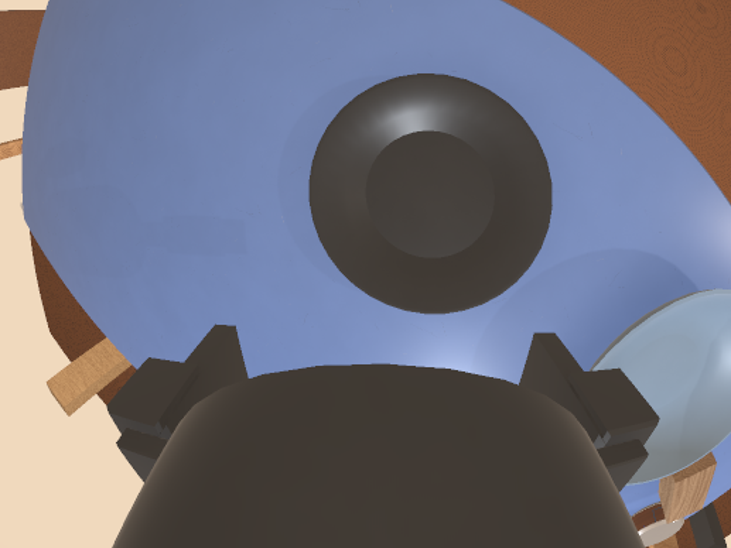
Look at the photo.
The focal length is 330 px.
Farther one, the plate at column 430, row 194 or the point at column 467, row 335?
That's the point at column 467, row 335.
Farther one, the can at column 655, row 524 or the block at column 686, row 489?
That's the can.
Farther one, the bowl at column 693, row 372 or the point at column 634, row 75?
That's the point at column 634, row 75.
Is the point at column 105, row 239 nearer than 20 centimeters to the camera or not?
nope
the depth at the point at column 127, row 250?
It's about 31.7 centimeters away.
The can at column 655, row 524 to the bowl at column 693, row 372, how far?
They're about 23.4 centimeters apart.
